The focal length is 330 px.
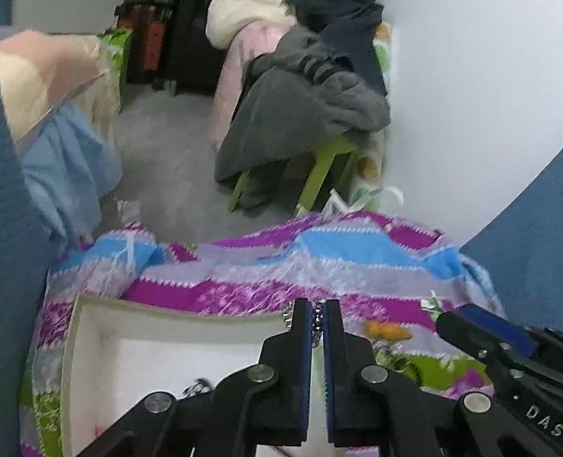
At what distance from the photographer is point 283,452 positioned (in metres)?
0.321

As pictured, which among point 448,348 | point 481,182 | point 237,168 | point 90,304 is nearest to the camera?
point 90,304

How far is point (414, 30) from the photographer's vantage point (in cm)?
87.2

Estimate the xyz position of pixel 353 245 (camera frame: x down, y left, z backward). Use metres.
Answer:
(0.030, -0.123, -0.561)

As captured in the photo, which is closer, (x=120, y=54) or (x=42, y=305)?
(x=42, y=305)

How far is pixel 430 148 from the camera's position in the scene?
83.1 centimetres

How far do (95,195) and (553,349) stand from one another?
0.685 metres

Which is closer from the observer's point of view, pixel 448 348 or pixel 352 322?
pixel 352 322

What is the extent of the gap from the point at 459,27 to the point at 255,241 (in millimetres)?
784

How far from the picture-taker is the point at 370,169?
39.41 inches

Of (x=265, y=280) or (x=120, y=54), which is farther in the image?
(x=120, y=54)

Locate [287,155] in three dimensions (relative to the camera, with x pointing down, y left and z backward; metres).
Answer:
(-0.187, -0.014, -0.844)

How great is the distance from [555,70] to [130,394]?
0.890m

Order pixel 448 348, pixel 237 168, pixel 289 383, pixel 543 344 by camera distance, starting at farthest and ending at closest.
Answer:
pixel 237 168 > pixel 448 348 > pixel 543 344 > pixel 289 383

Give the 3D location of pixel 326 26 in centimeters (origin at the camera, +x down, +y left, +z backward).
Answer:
(-64.7, -12.9, -91.9)

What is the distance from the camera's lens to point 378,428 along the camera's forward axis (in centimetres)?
6.6

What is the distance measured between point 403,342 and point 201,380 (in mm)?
310

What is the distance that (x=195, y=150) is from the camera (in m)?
1.311

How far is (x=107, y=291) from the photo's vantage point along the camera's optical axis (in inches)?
13.47

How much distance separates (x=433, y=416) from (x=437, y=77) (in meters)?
0.954

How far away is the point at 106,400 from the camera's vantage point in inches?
12.01

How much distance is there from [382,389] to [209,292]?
1.205 feet

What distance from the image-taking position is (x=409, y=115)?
90.7 cm
